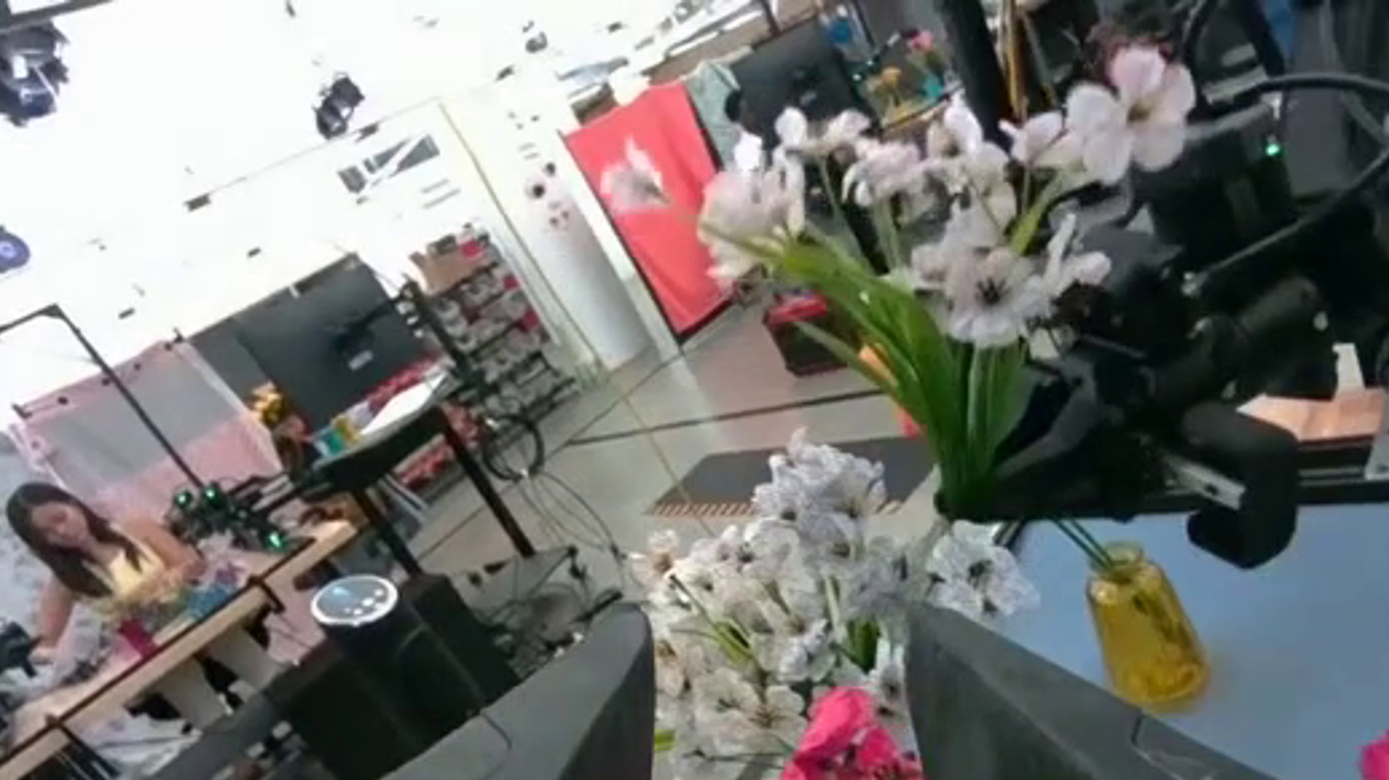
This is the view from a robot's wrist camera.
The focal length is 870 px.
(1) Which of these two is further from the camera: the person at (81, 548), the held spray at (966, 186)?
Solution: The person
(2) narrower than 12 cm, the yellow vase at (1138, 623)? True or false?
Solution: True
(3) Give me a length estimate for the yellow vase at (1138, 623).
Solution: 11.1 cm
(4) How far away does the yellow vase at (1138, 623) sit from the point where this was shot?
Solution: 59.0 cm
